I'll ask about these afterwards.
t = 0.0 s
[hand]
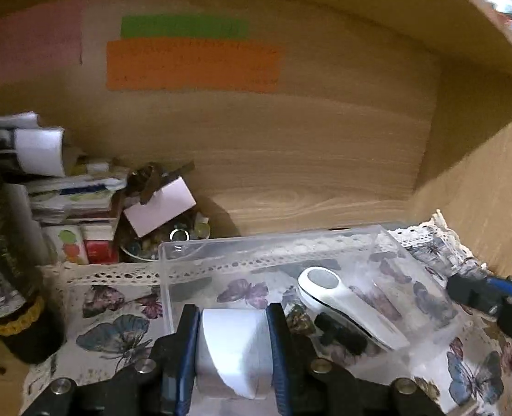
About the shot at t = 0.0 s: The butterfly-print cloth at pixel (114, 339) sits 0.210 m from the camera.
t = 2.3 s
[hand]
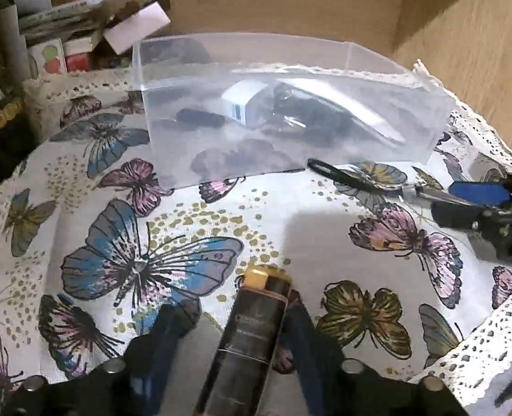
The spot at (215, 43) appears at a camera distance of 0.255 m.
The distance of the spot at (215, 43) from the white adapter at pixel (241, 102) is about 0.156 m.
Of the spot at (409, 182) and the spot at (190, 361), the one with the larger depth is the spot at (409, 182).
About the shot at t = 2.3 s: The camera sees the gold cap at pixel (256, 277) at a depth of 0.127 m.
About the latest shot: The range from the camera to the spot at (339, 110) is 0.176 m.
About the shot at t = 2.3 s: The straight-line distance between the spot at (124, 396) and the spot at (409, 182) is 0.239 m.
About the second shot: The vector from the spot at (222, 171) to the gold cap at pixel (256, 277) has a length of 0.081 m.
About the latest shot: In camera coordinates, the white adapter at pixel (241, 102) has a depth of 0.150 m.
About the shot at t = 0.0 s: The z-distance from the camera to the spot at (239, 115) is 0.339 m.
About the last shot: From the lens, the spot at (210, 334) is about 0.113 m away.
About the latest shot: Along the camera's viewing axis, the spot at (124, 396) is 0.061 m out.
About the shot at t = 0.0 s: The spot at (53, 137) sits 0.171 m from the camera.
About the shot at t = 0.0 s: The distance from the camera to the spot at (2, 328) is 0.143 m.
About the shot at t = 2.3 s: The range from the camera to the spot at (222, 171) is 0.182 m.
